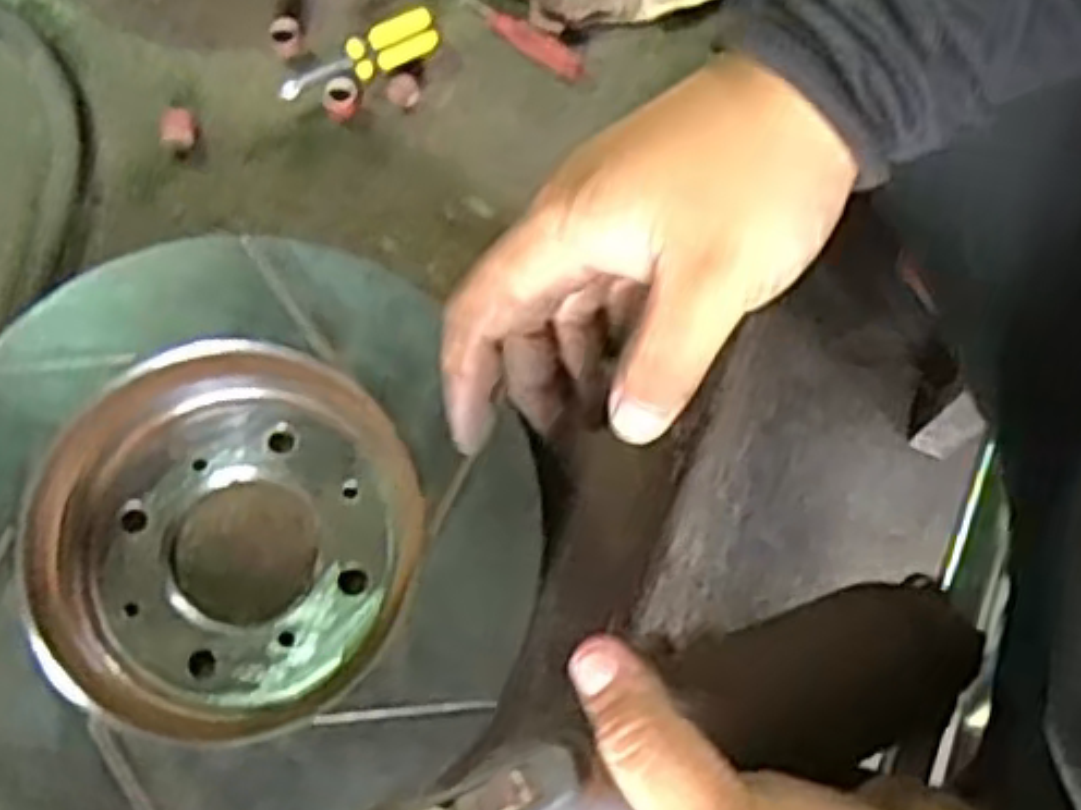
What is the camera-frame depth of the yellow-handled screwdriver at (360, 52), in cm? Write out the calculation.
Edges: (280, 91), (440, 28)
Real size across the line of sight ≈ 8.2 cm
Size in the image = √((440 - 280)² + (91 - 28)²) = 172 px
Focal length ≈ 1230 px
Distance from the camera = focal length × real size / size in the image = 1230 × 8.2 / 172 = 58.6 cm
